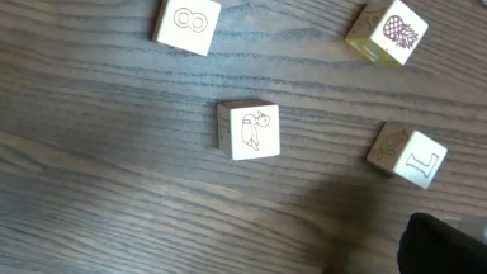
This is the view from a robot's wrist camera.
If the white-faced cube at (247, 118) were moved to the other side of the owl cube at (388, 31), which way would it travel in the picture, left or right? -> right
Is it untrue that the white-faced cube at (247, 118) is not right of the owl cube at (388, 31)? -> no
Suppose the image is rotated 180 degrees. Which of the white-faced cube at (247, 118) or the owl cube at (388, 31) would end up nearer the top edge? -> the white-faced cube
